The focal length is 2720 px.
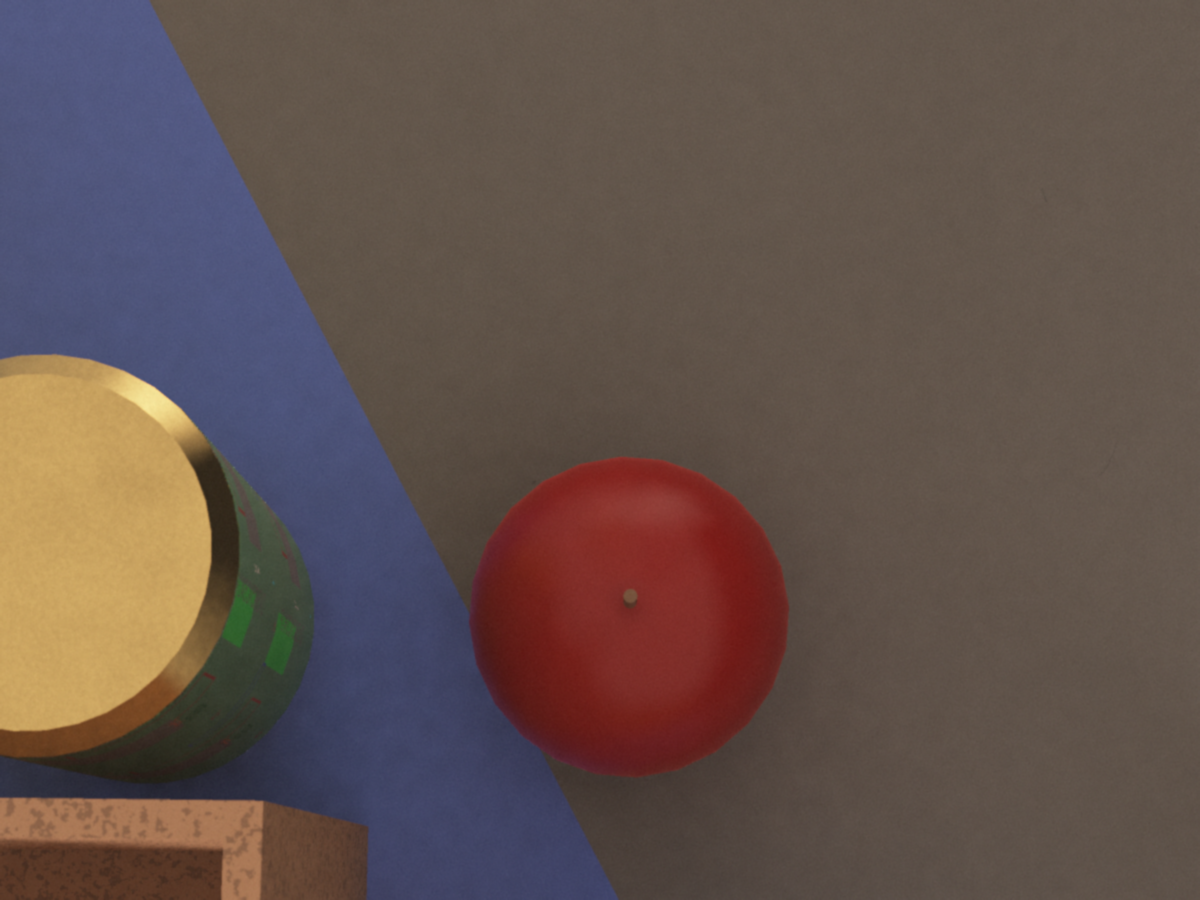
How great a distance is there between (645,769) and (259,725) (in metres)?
0.08

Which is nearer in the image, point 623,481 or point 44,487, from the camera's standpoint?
point 44,487

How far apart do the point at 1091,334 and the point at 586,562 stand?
0.13 meters

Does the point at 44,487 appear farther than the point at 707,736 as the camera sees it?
No

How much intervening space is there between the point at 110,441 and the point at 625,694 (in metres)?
0.11

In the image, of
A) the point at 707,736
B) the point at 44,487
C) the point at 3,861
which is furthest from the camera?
the point at 3,861

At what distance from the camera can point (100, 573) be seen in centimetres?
43.8

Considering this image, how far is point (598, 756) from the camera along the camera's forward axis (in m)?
0.51

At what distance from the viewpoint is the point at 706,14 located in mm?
579

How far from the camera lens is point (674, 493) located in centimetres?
51.4

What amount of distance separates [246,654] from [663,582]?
3.15 inches

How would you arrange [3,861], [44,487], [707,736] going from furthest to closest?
[3,861]
[707,736]
[44,487]

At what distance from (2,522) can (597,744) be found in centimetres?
12.7

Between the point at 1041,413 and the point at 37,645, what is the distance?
0.23 meters

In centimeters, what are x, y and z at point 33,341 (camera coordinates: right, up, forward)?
(-11.8, 2.3, 56.8)

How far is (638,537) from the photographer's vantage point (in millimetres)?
505

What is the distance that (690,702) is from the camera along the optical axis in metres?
0.51

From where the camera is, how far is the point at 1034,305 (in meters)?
0.57

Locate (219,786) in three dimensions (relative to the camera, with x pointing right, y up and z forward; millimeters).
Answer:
(-77, -68, 554)

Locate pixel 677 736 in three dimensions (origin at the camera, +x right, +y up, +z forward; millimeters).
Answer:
(14, -54, 509)

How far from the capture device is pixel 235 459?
56.4 centimetres

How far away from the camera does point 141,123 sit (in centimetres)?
57.6
